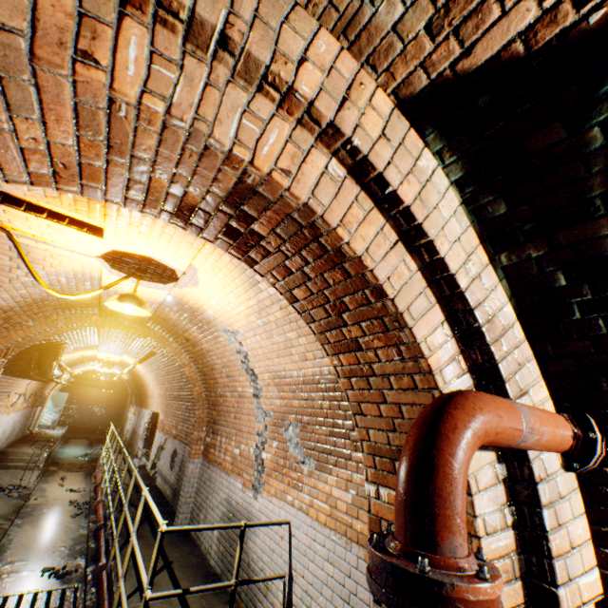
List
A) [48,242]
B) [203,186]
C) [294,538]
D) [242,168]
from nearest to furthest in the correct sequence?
[242,168], [203,186], [48,242], [294,538]

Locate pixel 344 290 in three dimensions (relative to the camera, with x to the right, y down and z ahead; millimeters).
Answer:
(203, -69, 1529)

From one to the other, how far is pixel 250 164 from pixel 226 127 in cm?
14

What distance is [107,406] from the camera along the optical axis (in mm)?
25109

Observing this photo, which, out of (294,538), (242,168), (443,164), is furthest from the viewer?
(294,538)

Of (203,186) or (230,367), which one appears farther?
(230,367)

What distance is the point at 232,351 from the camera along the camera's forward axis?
4.95 meters

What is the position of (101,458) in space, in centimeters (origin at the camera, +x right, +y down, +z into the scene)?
(-818, 623, 1227)

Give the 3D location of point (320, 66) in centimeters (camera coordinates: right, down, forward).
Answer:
(7, -95, 121)

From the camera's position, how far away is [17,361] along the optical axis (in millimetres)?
7680

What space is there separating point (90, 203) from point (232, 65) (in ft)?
7.07

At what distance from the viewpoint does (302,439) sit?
144 inches

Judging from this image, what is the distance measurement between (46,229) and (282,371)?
2899 mm

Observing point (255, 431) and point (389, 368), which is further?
point (255, 431)

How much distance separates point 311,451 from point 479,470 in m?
2.39

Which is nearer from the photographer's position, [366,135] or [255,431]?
[366,135]

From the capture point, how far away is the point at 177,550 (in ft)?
17.1

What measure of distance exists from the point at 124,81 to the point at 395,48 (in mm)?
1131

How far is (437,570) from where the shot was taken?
855 millimetres

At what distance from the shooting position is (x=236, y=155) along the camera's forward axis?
1106mm

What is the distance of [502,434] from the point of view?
121 centimetres

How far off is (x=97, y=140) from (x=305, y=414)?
3.27 m

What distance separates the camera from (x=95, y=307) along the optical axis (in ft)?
18.8
